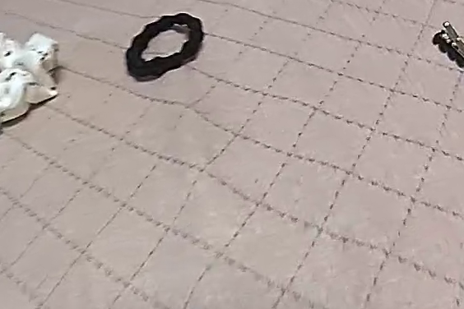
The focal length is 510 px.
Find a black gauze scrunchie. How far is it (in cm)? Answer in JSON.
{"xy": [146, 69], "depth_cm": 32.0}
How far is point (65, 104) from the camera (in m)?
0.339
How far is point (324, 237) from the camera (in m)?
0.212
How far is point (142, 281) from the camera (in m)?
0.233
